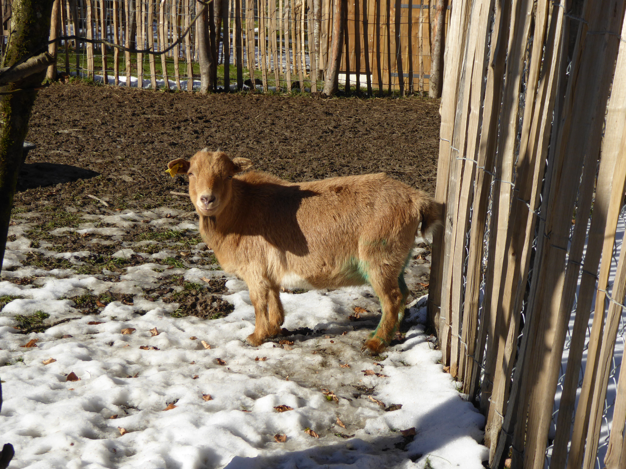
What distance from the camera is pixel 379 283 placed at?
13.6ft

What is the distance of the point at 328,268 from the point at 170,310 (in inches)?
61.7

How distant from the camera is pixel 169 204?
23.0 feet

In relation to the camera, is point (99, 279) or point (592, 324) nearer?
point (592, 324)

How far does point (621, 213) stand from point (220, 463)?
2.52 m

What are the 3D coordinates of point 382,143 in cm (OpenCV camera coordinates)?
(124, -162, 934)

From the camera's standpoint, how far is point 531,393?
252 cm

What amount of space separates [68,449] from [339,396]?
1.71 meters

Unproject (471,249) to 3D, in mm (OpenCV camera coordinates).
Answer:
(999, 97, 3305)

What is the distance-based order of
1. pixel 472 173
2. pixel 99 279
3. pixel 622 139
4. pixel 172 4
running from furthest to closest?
pixel 172 4
pixel 99 279
pixel 472 173
pixel 622 139

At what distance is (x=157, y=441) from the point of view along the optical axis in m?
3.04

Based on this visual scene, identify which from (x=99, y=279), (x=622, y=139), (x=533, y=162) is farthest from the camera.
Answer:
(x=99, y=279)

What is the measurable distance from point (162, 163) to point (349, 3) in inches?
324

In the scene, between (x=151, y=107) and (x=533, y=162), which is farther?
(x=151, y=107)

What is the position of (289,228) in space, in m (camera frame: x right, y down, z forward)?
(-0.19, -0.05, 4.35)

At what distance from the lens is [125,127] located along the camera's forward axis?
9359mm

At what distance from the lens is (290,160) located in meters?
8.35

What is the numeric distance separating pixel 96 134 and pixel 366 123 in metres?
4.98

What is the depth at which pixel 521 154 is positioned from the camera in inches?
106

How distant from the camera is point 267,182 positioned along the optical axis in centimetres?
472

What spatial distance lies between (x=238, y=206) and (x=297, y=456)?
2.19 meters

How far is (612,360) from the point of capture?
6.87 ft
